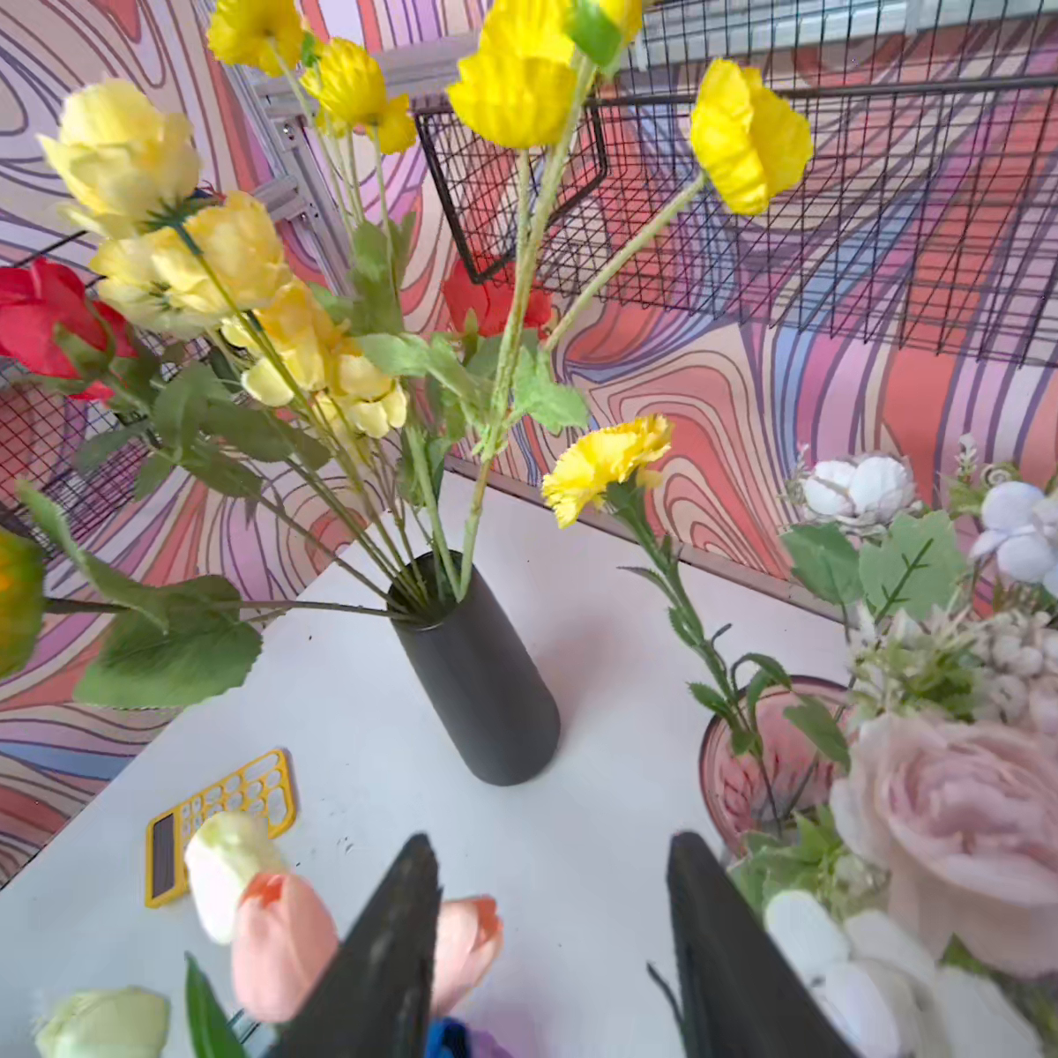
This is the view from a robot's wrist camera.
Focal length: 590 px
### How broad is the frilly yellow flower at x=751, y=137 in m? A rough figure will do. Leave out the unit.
0.04

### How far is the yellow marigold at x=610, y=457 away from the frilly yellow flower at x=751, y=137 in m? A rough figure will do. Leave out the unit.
0.13

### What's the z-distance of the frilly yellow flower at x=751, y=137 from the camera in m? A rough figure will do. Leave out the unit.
0.17

